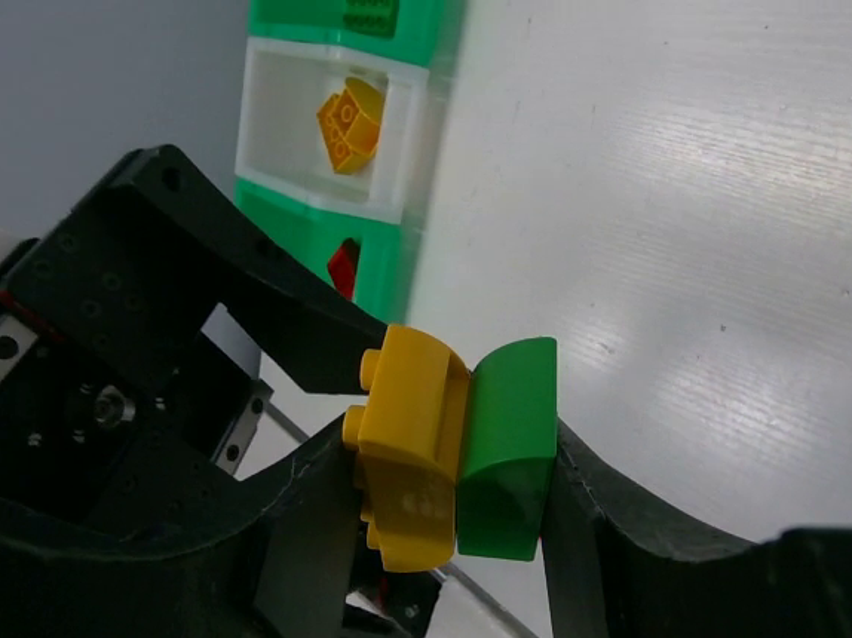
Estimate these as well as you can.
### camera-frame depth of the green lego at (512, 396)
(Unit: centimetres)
The green lego at (512, 396) appears at a camera distance of 12.1 cm.

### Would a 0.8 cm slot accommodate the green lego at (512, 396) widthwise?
No.

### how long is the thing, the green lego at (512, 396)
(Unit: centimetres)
Along its longest axis, the green lego at (512, 396) measures 5.0 cm.

